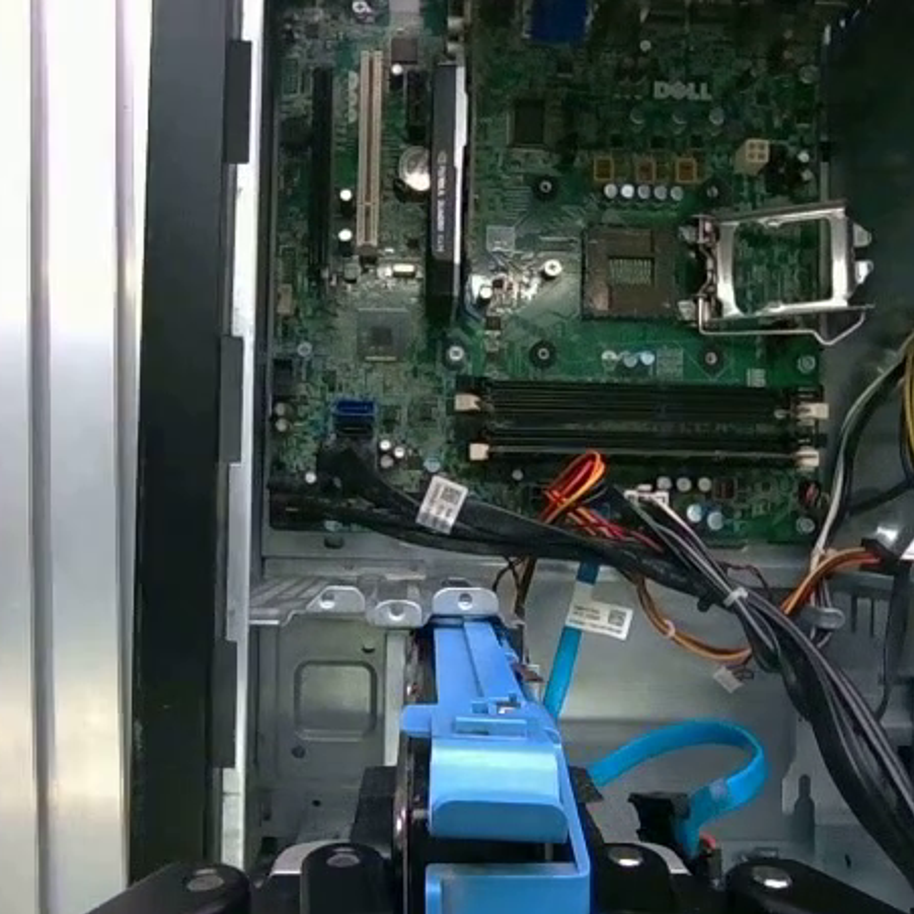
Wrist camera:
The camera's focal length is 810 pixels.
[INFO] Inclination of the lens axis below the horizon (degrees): 86 deg
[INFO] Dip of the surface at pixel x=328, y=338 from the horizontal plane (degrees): 3 deg
